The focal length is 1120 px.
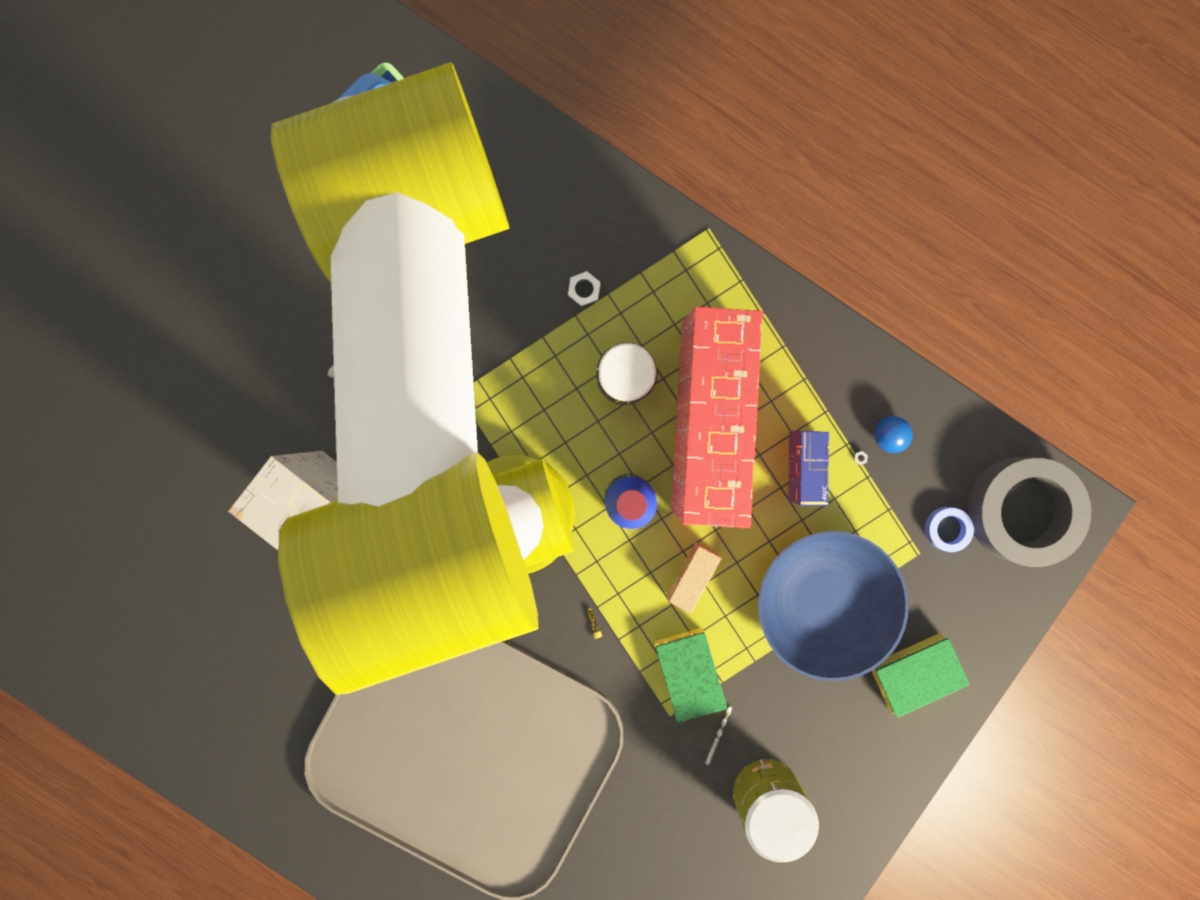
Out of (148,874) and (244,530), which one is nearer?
(244,530)

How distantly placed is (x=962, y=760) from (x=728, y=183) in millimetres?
1144

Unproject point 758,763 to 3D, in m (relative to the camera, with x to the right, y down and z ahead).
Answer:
(0.173, 0.342, 1.217)

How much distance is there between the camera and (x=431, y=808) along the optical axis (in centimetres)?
123.0

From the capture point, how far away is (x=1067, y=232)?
6.674 ft

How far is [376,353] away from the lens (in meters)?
0.575

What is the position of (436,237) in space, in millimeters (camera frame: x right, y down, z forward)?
(-88, -115, 602)

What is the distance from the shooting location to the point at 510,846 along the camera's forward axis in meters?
1.231

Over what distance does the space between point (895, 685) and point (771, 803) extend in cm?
19.3

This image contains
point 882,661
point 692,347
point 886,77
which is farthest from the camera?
point 886,77

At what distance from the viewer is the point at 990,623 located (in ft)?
4.032

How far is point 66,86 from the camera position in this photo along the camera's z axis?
3.982 ft

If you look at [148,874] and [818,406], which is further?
[148,874]

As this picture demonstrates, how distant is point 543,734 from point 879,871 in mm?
402

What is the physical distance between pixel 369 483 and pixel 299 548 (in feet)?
0.153

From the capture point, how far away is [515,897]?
122.0cm

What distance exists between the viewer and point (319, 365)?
122.1cm
